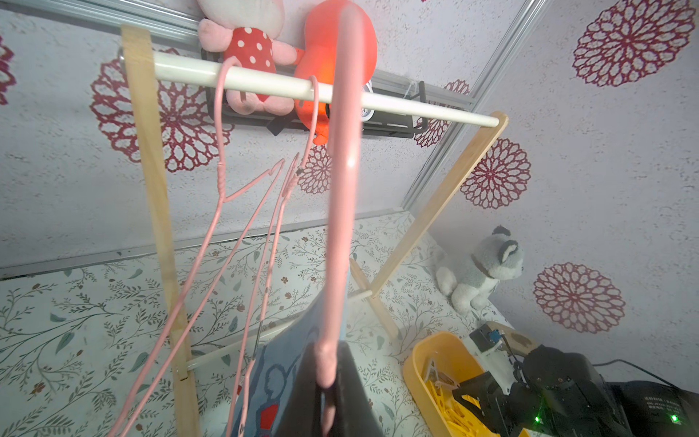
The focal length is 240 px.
- Give me the range from the camera to the spot at pixel (335, 199).
A: 9.8 centimeters
B: 6.0 centimeters
C: 3.7 centimeters
- B
- What is the distance between the spot at pixel (328, 248) and the spot at pixel (403, 392), measured point to point?
A: 27.6 centimeters
B: 54.8 centimeters
- B
- For this image, is the spot at pixel (551, 61) less than 30 centimeters away from the camera?
A: No
B: Yes
- A
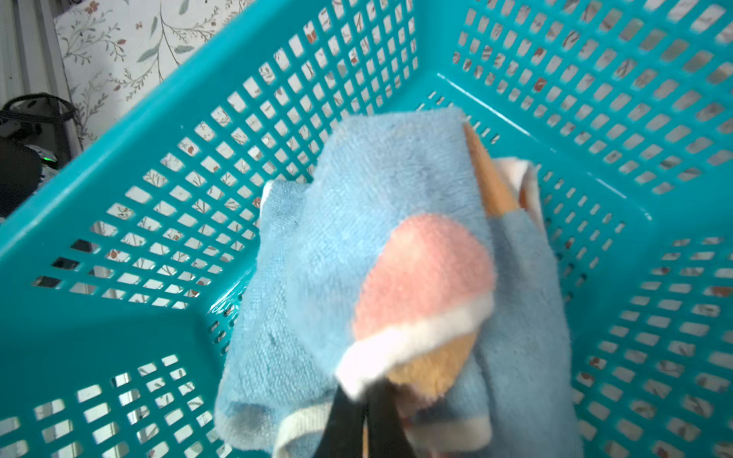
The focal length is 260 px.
- Give me the range from the camera to the spot at pixel (73, 17).
A: 30.9 centimeters
B: 99.8 centimeters
C: 55.5 centimeters
- A
- What is the distance between the spot at pixel (282, 127) and the spot at pixel (649, 20), measured point to point?
A: 20.3 centimeters
B: 11.9 centimeters
- A
- For this image, is the spot at pixel (435, 96) less than 50 centimeters away from the camera?
A: Yes
B: No
- A
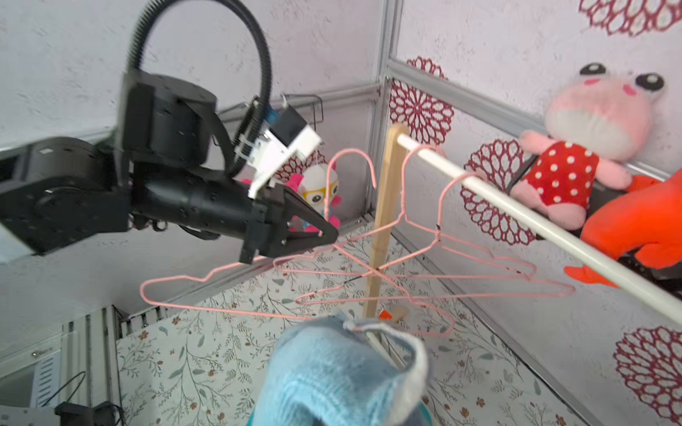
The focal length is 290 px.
- Give me the range from the camera to the spot at pixel (630, 33).
A: 37.5 centimeters
B: 24.3 centimeters
- A
- What is the distance between the spot at pixel (290, 298) and the spot at pixel (152, 299), measured point to point?
A: 51.0 centimeters
B: 75.4 centimeters
C: 23.4 centimeters
D: 34.6 centimeters
- D
- For this image, is the spot at pixel (172, 206) less than 20 centimeters away from the camera?
A: No
B: Yes
- A
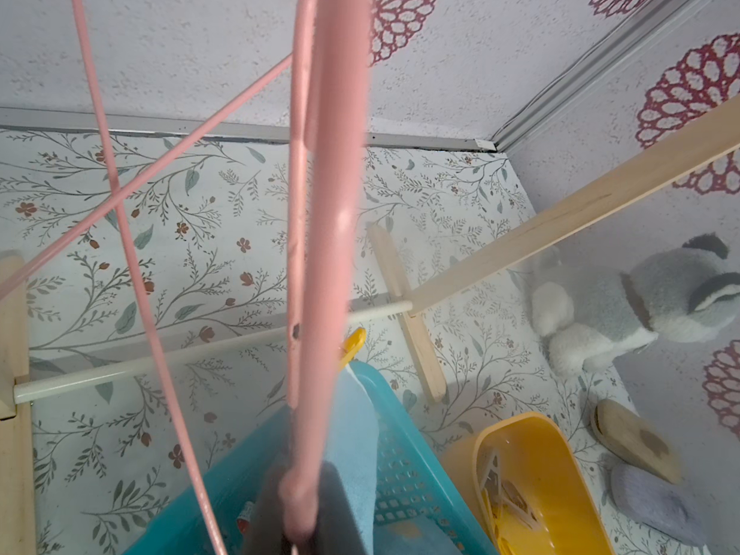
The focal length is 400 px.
- Give me the range from the camera to the spot at pixel (511, 82).
A: 72.1 centimeters
B: 152.2 centimeters
- A
- What is the distance between the spot at pixel (585, 452) and the spot at pixel (185, 39), measured point to point?
A: 234.1 centimeters
B: 104.7 centimeters
C: 156.6 centimeters
D: 70.1 centimeters
- D
- For this image, is the spot at pixel (36, 427) less than 47 centimeters away from the camera?
A: Yes
B: No
- A
